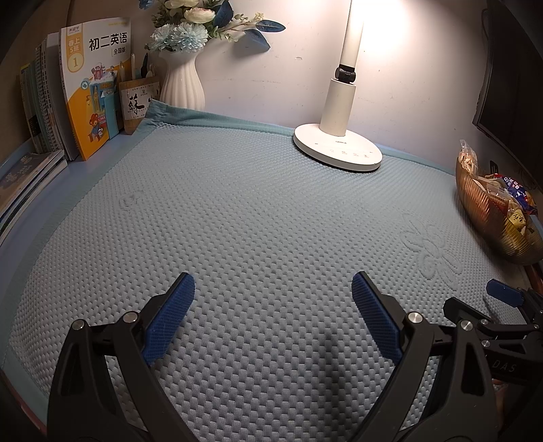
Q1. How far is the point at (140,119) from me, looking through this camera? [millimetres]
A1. Estimated at 334 millimetres.

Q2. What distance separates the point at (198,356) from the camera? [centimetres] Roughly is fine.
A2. Close to 10 centimetres.

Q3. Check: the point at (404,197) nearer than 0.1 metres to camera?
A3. no

